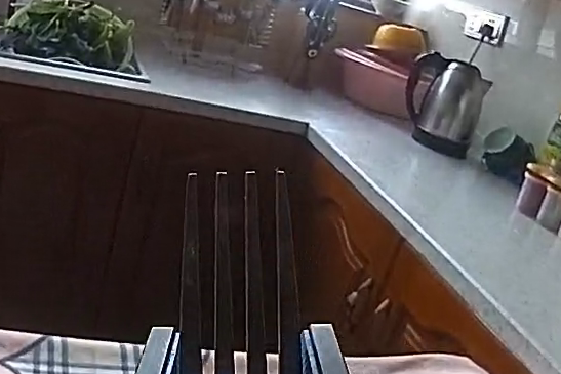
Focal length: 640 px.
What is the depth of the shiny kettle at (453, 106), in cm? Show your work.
True size ≈ 18.8 cm
Edges: (407, 90), (479, 116)
Size in pixels = √((479 - 407)² + (116 - 90)²) = 77 px
Depth = focal length · true size / size in pixels = 640 · 18.8 / 77 = 156.3 cm
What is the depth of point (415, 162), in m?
1.286
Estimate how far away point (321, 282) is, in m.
1.178
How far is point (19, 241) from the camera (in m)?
1.298
